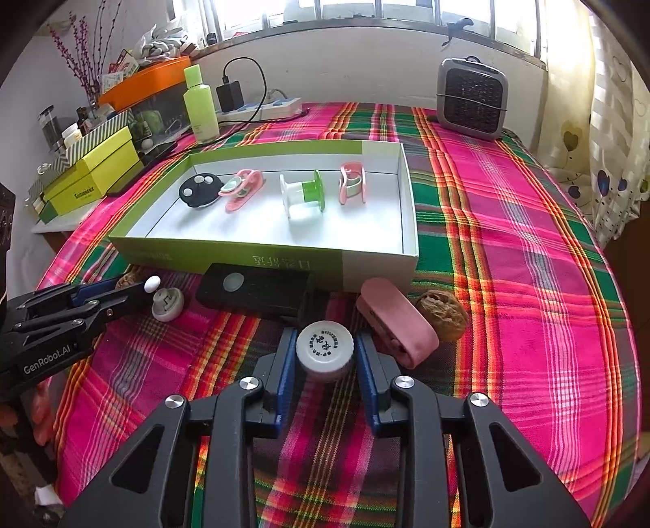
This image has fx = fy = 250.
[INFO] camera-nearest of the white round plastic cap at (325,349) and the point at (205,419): The point at (205,419).
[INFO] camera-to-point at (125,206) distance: 0.269m.
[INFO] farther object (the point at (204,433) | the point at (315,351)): The point at (315,351).
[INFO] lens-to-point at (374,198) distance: 0.201m.
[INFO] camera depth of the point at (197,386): 0.116m.
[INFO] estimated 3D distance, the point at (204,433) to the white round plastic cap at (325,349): 0.064m.
